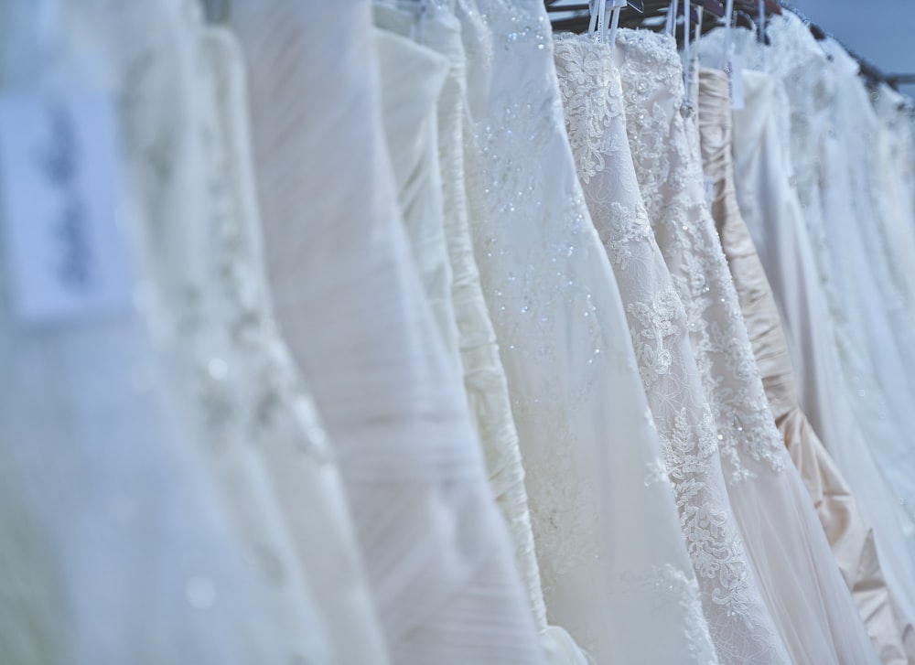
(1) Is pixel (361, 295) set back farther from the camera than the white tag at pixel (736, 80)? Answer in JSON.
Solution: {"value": false}
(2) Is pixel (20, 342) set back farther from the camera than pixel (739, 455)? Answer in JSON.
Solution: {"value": false}
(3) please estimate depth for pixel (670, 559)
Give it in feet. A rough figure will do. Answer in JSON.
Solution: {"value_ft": 4}
